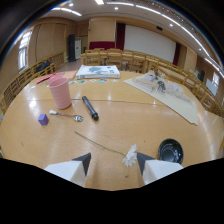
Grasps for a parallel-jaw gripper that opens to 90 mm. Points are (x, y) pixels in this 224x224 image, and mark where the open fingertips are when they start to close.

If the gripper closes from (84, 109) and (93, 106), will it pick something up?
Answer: Yes

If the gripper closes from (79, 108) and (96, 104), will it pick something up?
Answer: Yes

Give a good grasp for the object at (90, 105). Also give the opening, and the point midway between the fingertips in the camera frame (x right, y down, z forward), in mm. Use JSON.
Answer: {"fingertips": [[83, 109], [93, 106]], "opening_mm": 39, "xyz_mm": [-83, -17, 306]}

